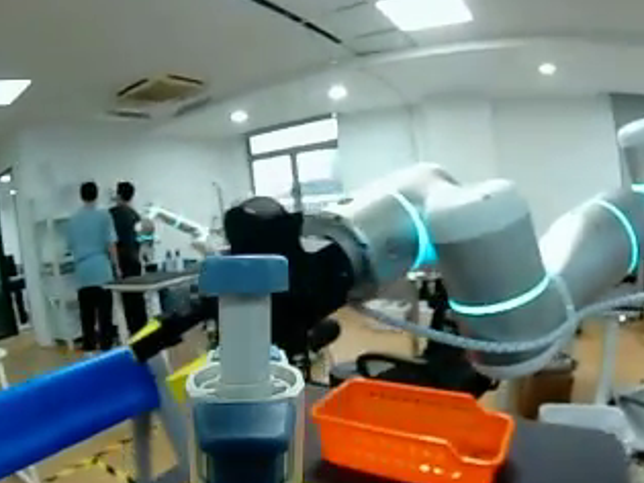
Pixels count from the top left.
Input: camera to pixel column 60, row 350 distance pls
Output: ~3.84 meters
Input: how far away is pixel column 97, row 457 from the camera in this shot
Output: ~1.85 meters
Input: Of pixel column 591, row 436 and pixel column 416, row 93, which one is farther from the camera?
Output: pixel column 416, row 93
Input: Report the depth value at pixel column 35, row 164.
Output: ~3.97 meters
